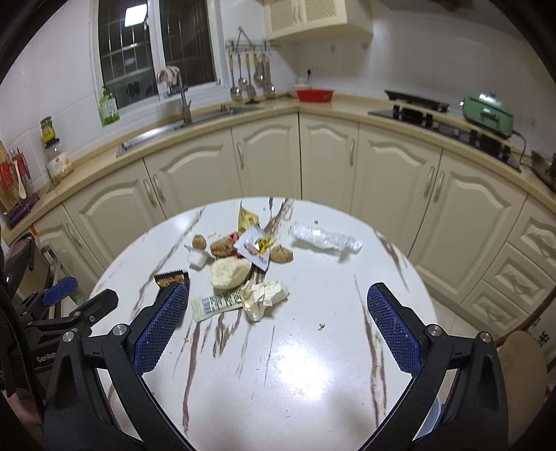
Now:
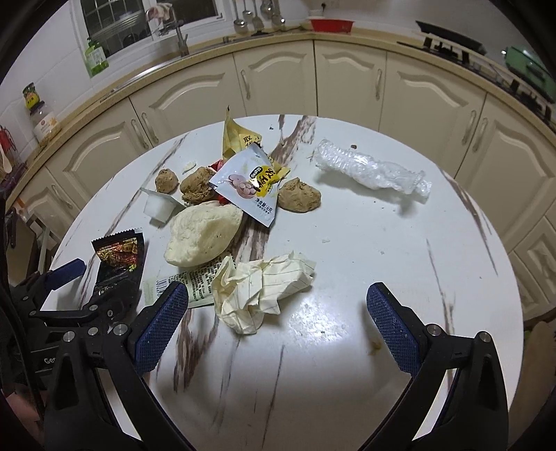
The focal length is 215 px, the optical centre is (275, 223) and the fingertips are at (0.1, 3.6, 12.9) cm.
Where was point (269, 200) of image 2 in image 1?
[265, 256]
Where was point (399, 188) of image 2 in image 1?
[337, 247]
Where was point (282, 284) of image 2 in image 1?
[273, 293]
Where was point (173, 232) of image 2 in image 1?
[212, 272]
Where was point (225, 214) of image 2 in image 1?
[243, 263]
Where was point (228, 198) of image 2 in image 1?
[243, 255]
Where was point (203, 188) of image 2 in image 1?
[227, 249]
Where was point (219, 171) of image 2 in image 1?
[238, 240]
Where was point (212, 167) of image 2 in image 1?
[231, 237]
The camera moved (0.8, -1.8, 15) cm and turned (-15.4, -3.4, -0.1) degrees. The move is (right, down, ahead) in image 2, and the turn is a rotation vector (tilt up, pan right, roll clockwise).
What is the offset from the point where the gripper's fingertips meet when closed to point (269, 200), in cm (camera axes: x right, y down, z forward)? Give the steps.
Same point in image 1: (265, 256)
Lens distortion: small
Without the rotation = (265, 256) rotated by (15.4, 3.4, 0.1) degrees = (278, 198)
Parallax in x = 278 - 269 = 9 px, too small to triangulate
Estimated depth ~ 17.0 cm
Right of the camera = (x - centre x) * depth / focal length = (269 - 275) * 17.0 / 215 = -0.5 cm
Down from the camera = (y - centre y) * depth / focal length = (200 - 223) * 17.0 / 215 = -1.8 cm
Offset = (right, down, depth) - fingertips = (-0.5, -1.8, 17.0) - (0.1, 3.6, 12.9) = (-0.6, -5.4, 4.1) cm
Is that point where the fingertips would close? no
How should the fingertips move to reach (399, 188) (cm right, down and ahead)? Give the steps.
Same point in image 1: (337, 247)
Lens distortion: too large to triangulate
Estimated depth ~ 15.9 cm
Right of the camera ~ 10.4 cm
Down from the camera ~ -3.0 cm
Offset = (right, down, depth) - fingertips = (10.4, -3.0, 15.9) - (0.1, 3.6, 12.9) = (10.3, -6.6, 3.0) cm
Is that point where the fingertips would close? no
